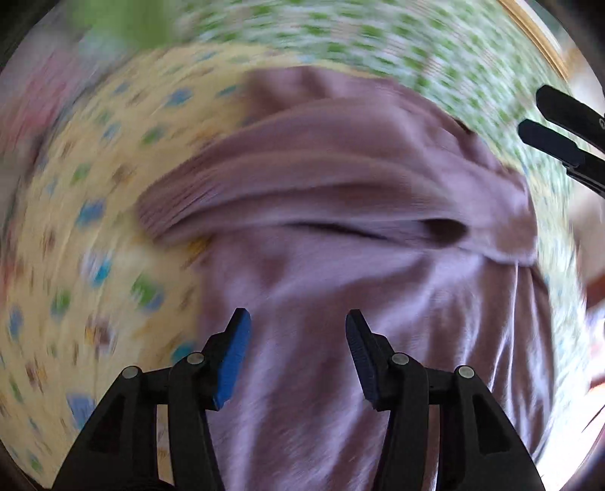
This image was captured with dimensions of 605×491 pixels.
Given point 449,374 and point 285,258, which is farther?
point 285,258

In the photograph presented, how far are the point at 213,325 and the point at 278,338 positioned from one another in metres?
0.043

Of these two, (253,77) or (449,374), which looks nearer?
(449,374)

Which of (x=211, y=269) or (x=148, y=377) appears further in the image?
(x=211, y=269)

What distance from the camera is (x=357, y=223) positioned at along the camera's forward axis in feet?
0.536

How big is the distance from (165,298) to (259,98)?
0.219 metres

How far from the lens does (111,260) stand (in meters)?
0.143

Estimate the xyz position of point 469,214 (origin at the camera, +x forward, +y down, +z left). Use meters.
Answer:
(0.224, -0.048, -0.208)

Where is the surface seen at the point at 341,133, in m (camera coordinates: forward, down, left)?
(0.159, -0.092, -0.033)

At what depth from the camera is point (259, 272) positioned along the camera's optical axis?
15.3 cm

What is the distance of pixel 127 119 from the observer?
18.1cm

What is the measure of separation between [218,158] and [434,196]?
0.517ft

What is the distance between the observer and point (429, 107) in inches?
10.38

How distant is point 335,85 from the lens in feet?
0.728

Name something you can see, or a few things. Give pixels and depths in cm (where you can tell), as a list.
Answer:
- sweater [340, 287]: 15.9 cm
- bed [87, 212]

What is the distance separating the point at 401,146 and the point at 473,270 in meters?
0.157

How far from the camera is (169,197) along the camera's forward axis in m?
0.141

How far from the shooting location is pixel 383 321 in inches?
6.20
